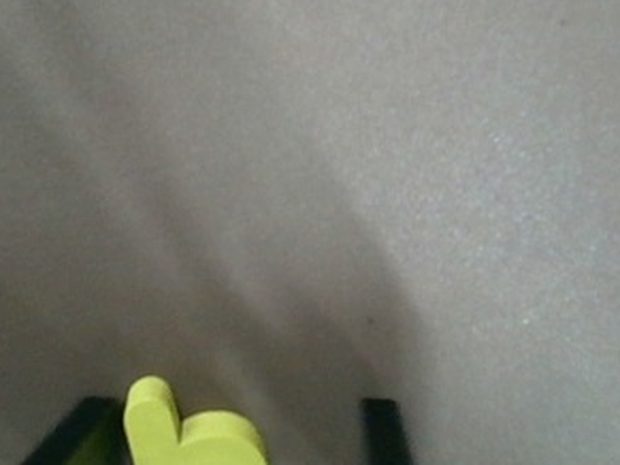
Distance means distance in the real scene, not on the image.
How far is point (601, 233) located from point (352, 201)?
0.155ft

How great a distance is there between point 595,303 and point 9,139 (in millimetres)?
111

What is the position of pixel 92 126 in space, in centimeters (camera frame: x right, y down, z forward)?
(-3.7, -1.8, 14.0)

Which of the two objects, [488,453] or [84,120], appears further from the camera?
[488,453]

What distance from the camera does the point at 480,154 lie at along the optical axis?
14.9cm

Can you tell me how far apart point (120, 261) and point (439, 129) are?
61mm

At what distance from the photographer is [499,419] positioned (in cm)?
16.2

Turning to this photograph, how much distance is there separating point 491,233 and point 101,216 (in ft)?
0.230

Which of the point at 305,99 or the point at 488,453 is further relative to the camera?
the point at 488,453

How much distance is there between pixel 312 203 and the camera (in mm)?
148

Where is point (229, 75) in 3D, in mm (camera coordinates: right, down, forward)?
(-14, -27, 140)

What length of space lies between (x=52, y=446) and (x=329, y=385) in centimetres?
5.0

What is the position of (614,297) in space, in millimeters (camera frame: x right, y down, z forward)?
(57, 12, 158)

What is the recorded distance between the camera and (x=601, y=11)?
144 mm

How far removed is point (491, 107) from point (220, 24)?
5.0 cm

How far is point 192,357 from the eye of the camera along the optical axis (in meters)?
0.153

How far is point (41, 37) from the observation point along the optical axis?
136 millimetres

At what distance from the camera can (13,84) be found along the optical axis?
0.137 meters

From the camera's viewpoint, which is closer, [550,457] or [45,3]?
[45,3]

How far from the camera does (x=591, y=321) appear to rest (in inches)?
6.26

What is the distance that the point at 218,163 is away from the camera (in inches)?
5.67
